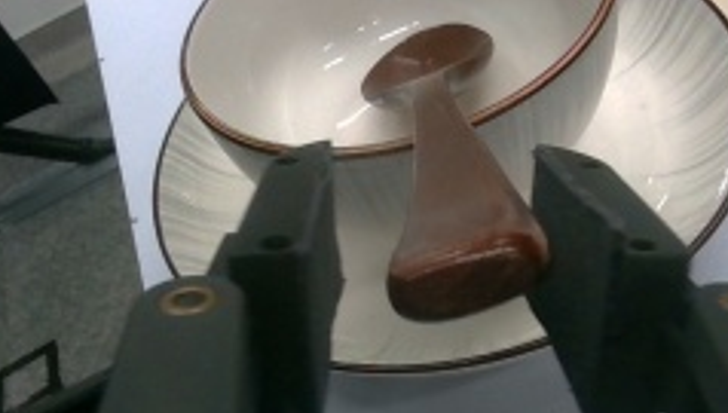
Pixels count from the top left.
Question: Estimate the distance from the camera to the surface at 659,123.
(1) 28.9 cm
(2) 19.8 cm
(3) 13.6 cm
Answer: (2) 19.8 cm

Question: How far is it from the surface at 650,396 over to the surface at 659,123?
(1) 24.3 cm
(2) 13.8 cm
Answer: (2) 13.8 cm

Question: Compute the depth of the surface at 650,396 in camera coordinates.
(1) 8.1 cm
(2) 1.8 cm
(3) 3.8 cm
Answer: (1) 8.1 cm

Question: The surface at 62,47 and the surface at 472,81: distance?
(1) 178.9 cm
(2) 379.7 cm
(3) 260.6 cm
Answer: (1) 178.9 cm

